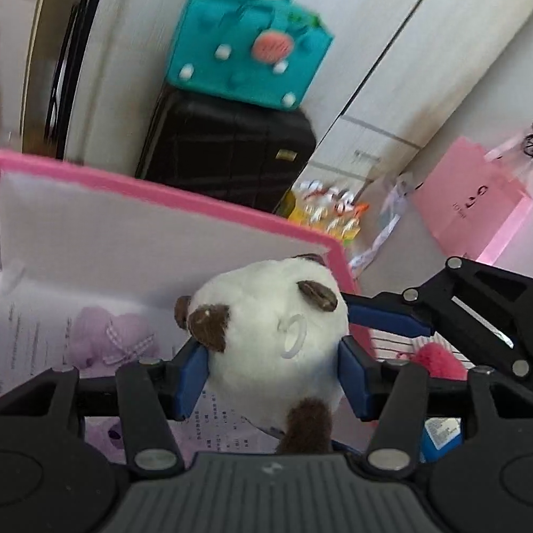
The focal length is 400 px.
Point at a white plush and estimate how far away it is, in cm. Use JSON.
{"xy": [267, 344], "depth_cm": 13.4}
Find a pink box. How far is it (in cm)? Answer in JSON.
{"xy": [156, 189], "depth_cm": 19.7}
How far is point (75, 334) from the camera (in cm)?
20.7
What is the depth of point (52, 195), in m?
0.18
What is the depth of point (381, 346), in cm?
36.9
